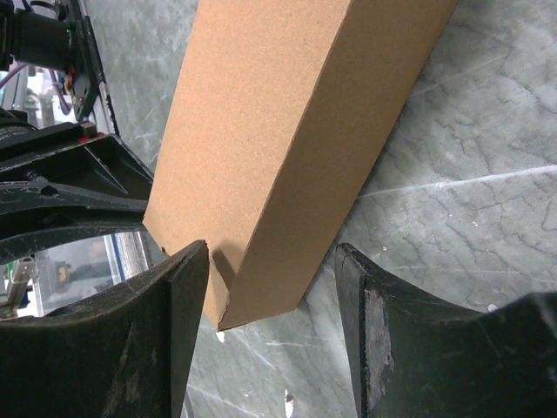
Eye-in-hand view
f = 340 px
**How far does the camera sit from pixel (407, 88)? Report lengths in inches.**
About 5.5 in.

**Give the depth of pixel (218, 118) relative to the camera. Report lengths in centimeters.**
About 14.9 cm.

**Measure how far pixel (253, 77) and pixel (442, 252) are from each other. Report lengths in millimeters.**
About 102 mm.

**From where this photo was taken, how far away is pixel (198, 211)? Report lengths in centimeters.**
About 16.1 cm.

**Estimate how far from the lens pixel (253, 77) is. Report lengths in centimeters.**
About 13.3 cm.

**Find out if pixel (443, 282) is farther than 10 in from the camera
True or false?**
False.

